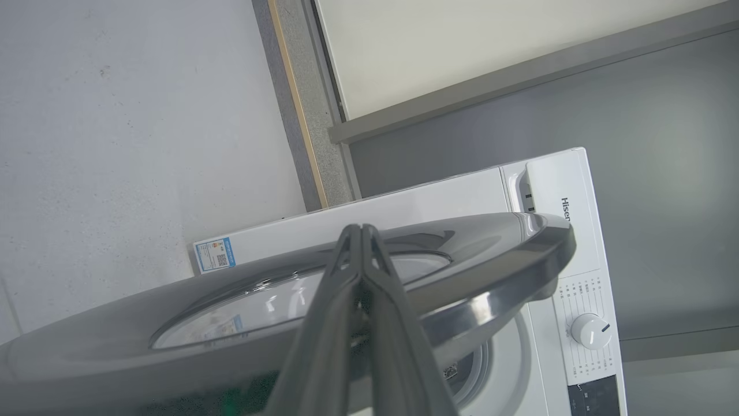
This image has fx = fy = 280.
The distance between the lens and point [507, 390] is 53cm.
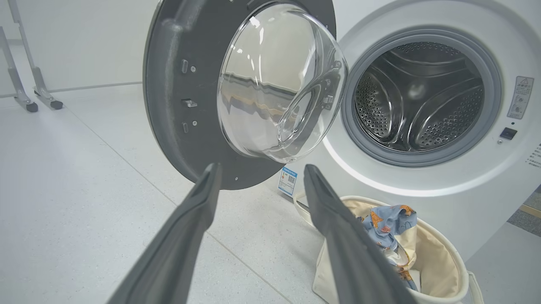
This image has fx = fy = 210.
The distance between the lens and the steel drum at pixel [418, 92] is 74cm.
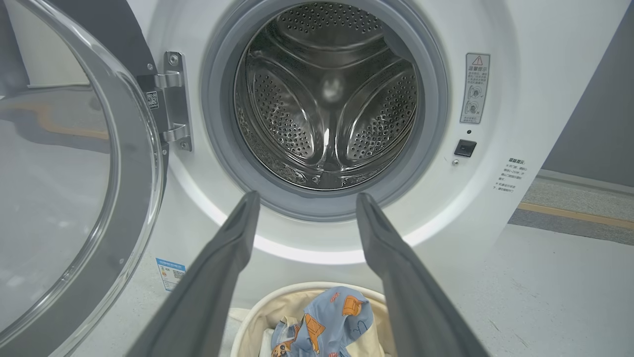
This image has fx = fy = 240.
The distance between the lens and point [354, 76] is 59cm.
